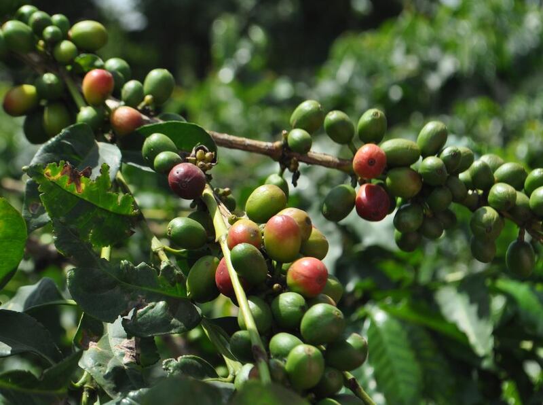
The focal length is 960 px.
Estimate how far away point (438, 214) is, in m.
0.381
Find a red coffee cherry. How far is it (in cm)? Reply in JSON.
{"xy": [307, 276], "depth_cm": 30.5}
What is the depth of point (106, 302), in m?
0.329
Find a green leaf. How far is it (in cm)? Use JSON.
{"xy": [86, 202], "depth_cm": 35.1}
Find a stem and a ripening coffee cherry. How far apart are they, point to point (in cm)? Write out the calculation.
Stem: pixel (237, 285), depth ≈ 30.3 cm
Ripening coffee cherry: pixel (282, 238), depth ≈ 31.1 cm
Difference across the image ≈ 2.0 cm
Depth difference = 31.1 − 30.3 = 0.8 cm
Distance = √(difference across the image² + depth difference²) = √(2.0² + 0.8²) = 2.2 cm
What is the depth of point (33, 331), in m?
0.336
